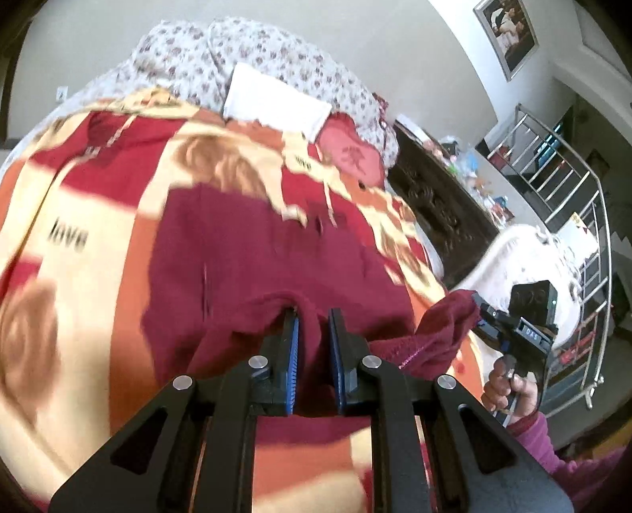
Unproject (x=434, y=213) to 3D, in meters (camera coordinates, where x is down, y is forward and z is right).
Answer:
(-0.244, 1.254, 0.666)

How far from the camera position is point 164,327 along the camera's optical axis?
0.615 ft

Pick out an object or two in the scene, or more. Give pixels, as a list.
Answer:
- patterned blanket (76, 219)

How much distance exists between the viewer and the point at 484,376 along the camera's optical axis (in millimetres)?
544

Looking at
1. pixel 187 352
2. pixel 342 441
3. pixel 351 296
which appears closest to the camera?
pixel 187 352

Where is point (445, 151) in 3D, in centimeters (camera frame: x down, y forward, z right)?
(-68.1, 133.0, 84.0)

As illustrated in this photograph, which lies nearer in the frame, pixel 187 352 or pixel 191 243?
pixel 187 352

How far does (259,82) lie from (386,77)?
86.1 centimetres

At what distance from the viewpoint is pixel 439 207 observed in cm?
123.3

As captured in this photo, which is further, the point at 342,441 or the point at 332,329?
the point at 342,441

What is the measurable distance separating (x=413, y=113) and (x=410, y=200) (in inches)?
26.29

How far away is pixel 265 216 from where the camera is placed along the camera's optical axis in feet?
1.095

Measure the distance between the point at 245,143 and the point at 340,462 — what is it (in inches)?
21.13

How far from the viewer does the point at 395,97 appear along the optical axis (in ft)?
4.109

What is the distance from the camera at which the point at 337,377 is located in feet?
0.259

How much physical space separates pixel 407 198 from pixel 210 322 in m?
1.396

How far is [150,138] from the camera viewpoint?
0.306 metres

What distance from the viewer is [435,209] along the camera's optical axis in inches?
49.11
